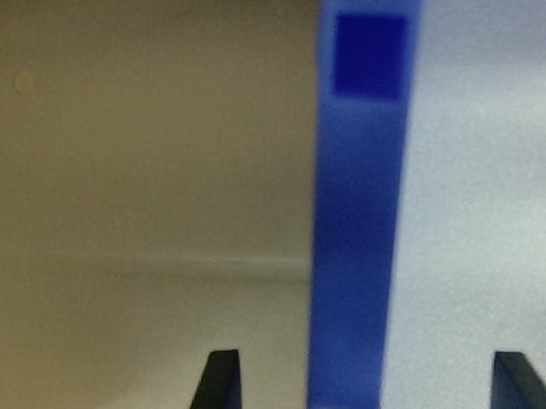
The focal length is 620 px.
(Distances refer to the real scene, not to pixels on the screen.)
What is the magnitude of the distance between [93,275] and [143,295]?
0.021m

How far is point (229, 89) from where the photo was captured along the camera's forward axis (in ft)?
0.707

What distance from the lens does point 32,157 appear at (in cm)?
23.6

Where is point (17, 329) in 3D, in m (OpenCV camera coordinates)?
(-0.108, 0.053, 0.269)

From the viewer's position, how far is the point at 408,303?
0.231 m

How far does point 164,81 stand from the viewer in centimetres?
21.8

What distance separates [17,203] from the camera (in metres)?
0.245

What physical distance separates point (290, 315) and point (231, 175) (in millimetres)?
63

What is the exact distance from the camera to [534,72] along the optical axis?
0.639 feet

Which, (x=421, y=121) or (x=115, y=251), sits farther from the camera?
(x=115, y=251)

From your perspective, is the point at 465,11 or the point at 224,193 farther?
the point at 224,193

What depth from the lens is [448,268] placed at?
0.224m

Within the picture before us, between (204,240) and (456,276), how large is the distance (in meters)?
0.096

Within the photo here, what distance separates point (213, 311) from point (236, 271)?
0.070 ft

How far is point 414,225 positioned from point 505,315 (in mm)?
50

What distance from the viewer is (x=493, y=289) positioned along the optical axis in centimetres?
22.4

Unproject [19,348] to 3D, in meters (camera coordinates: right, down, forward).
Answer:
(-0.109, 0.062, 0.272)

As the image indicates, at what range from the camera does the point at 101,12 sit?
0.211 meters

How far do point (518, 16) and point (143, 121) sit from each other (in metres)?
0.133

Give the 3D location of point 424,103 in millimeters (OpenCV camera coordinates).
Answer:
(51, -34, 203)
